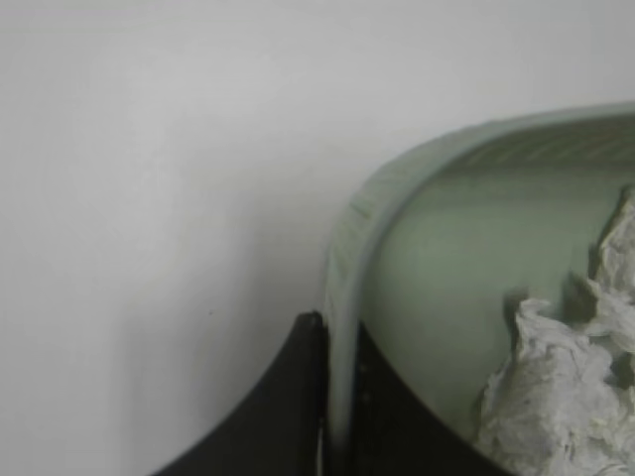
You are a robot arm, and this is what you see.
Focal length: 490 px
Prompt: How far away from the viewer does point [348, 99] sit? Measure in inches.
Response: 7.8in from the camera.

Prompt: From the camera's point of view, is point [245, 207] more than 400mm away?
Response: no

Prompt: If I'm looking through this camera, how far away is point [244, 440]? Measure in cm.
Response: Depth: 6.8cm.

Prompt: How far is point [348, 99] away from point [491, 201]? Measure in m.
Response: I'd say 0.069m.

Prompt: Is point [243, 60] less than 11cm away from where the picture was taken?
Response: no

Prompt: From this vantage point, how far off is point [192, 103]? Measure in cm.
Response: Somewhere near 18.8cm.

